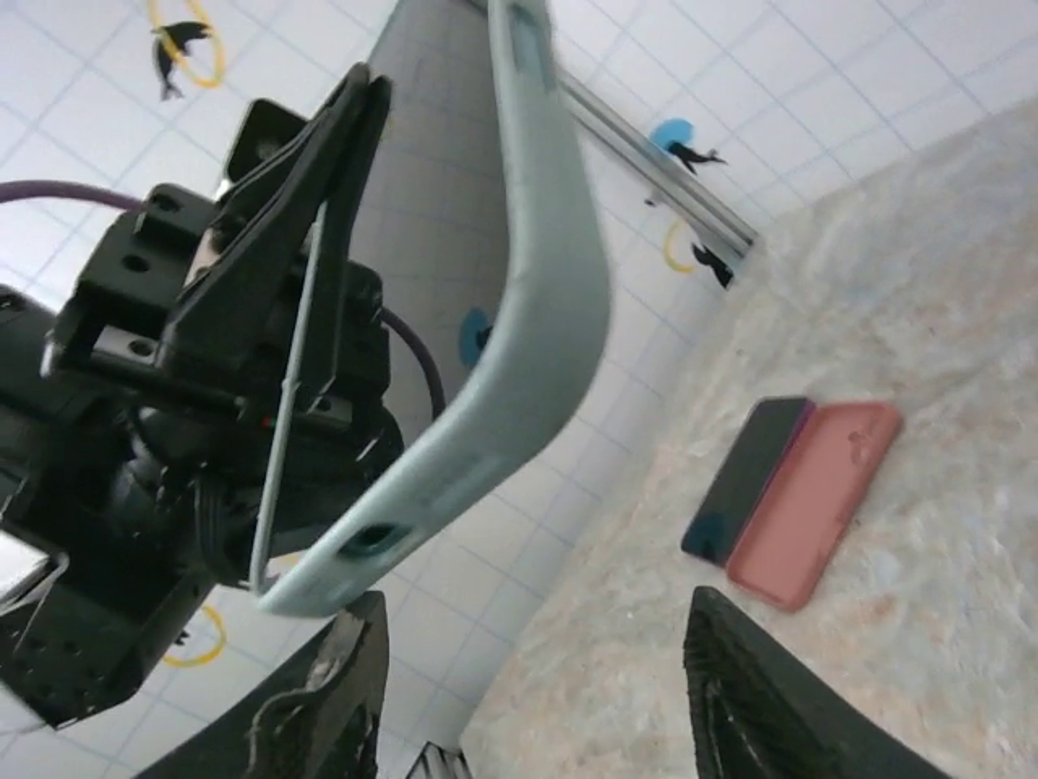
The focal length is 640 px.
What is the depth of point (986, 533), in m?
0.31
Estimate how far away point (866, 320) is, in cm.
49.7
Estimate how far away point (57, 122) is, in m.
0.65
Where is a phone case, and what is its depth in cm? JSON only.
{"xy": [798, 523], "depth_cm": 41.9}
